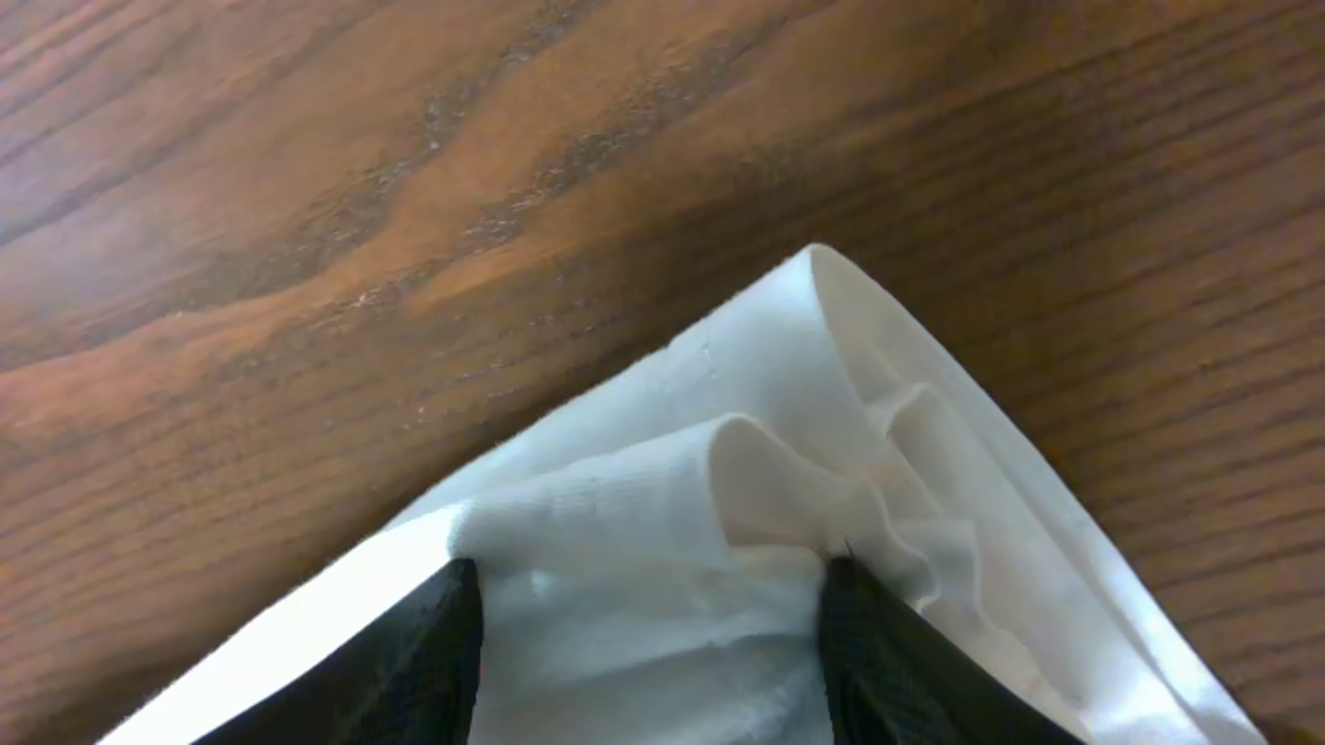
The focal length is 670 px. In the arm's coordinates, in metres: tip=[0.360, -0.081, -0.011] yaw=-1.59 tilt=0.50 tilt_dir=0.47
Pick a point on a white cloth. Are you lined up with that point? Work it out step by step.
White cloth: pixel (798, 437)
Going straight down, the gripper lands at: (658, 611)
Offset right in the image ~ 0.019 m
Offset up in the image ~ 0.025 m
Image right, in the arm's axes = (cos(yaw), sin(yaw)) = (cos(-1.59), sin(-1.59)) = (-0.019, -1.000)
Image up, in the arm's axes = (-sin(yaw), cos(yaw)) = (1.000, -0.019)
Move = offset right * image right + offset up * image up = 0.019 * (-0.019, -1.000) + 0.025 * (1.000, -0.019) = (0.025, -0.019) m
New position = tip + move = (0.360, -0.081) + (0.025, -0.019) = (0.385, -0.100) m
Length of the move = sqrt(0.025**2 + (-0.019)**2) = 0.031 m
Lined up (within 0.02 m)? 0.031 >= 0.02, so no
